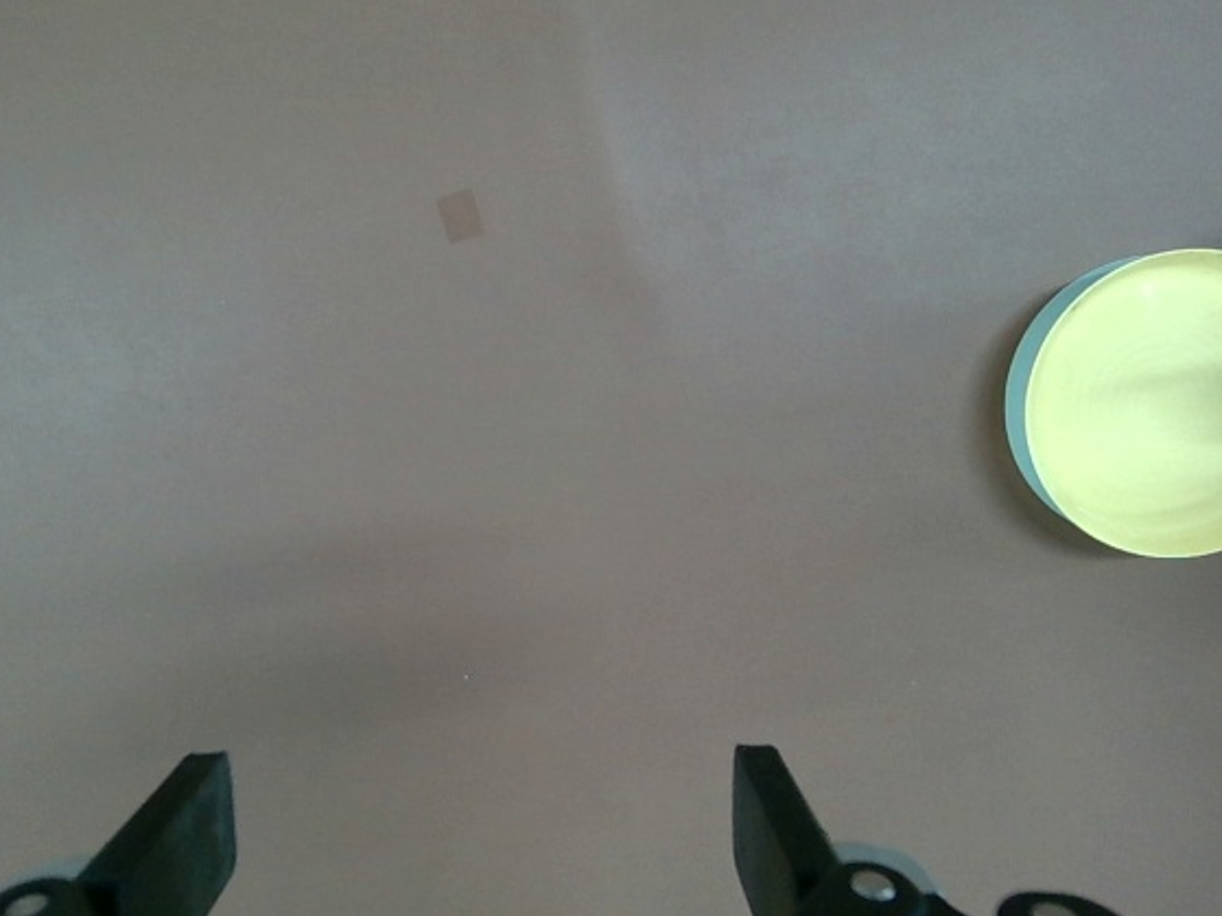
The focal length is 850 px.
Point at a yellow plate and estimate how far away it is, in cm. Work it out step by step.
Pixel: (1129, 403)
Edges: (1128, 263), (1128, 549)
Size in pixels = 549 - 263 = 286 px
True size: about 18.0 cm
Depth = focal length * true size / size in pixels = 850 * 18.0 / 286 = 53.5 cm
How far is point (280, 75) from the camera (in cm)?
53.3
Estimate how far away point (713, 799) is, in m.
0.575
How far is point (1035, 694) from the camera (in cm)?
55.8
